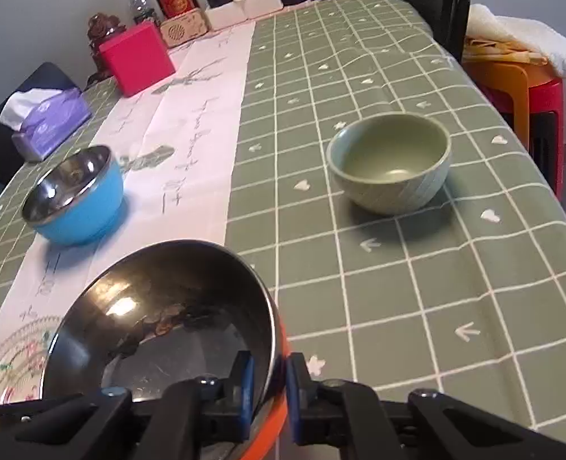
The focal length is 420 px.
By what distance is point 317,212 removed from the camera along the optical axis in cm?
36.6

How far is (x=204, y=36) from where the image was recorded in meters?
0.985

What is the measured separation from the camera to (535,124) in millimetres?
887

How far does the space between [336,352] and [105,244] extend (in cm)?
29.2

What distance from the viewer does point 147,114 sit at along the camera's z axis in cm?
68.9

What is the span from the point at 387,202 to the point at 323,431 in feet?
0.774

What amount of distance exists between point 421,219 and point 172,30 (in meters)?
0.925

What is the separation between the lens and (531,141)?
0.934 metres

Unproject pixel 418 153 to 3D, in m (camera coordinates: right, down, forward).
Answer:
(0.115, -0.066, 0.343)

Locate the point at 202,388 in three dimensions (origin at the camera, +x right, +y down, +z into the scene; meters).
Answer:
(-0.019, 0.038, 0.096)

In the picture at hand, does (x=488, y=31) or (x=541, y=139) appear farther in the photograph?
(x=541, y=139)

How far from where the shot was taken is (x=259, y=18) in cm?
95.9

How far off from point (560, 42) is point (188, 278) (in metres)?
1.046

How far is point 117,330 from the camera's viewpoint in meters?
0.197

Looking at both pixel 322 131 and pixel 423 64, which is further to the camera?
pixel 423 64

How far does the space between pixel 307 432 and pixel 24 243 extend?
56.2 centimetres

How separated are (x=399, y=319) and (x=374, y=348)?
0.027m

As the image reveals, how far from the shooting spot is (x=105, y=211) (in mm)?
427

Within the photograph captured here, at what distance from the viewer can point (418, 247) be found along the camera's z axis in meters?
0.304

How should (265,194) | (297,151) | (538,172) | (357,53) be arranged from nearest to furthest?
(538,172) < (265,194) < (297,151) < (357,53)

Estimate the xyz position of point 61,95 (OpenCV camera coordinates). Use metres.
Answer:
(-0.449, -0.284, 0.753)

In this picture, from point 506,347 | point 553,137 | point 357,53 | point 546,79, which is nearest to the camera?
point 506,347

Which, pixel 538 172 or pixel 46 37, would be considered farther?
pixel 46 37
